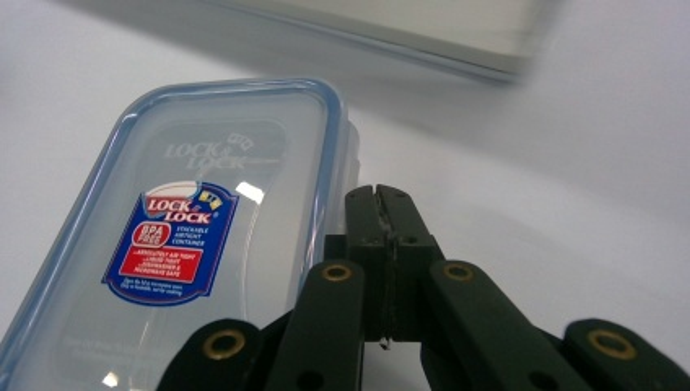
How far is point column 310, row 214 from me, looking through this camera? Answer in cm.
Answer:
13.5
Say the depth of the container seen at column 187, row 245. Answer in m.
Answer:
0.148
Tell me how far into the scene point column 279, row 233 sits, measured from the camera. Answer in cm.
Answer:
13.7
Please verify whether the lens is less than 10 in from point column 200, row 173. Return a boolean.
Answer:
true
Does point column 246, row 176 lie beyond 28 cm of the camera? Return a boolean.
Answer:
false
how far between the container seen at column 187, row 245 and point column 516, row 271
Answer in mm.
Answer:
131
